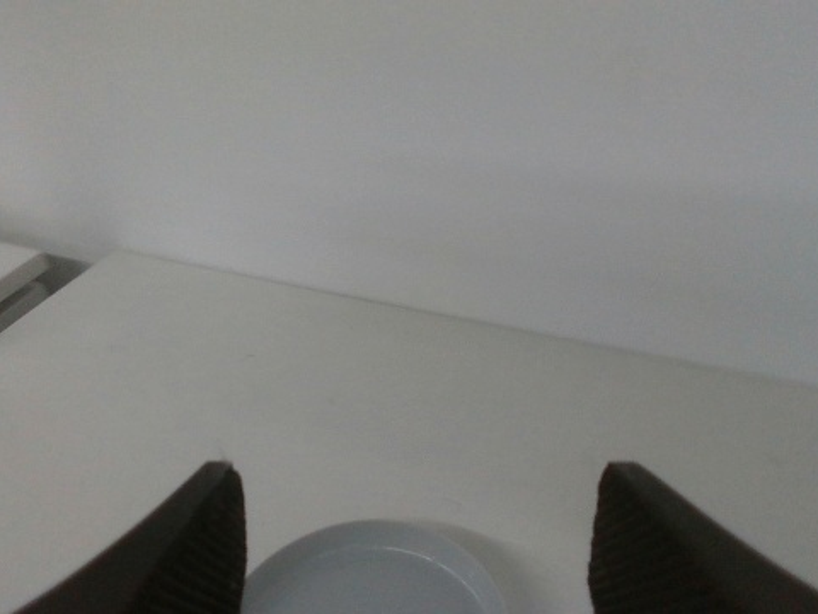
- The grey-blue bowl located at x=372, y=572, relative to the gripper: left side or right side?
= left
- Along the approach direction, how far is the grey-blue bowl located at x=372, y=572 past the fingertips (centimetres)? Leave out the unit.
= 32.7
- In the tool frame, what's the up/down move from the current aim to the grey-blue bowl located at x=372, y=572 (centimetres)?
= down by 27.9
